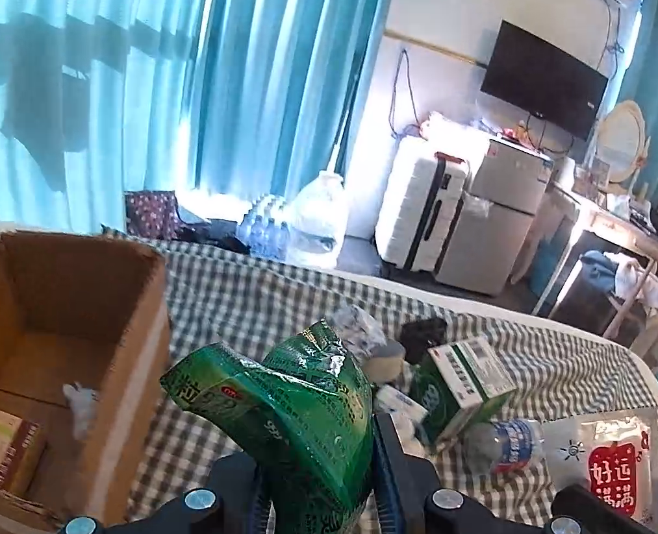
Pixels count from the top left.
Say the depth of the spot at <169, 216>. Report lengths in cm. 180.2 cm
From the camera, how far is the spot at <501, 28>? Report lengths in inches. 64.7 in
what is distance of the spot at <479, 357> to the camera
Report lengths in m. 0.404 m
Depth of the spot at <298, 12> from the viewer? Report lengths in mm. 1794 mm
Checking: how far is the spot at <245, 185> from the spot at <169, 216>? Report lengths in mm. 593 mm
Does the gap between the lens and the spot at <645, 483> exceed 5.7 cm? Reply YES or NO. YES
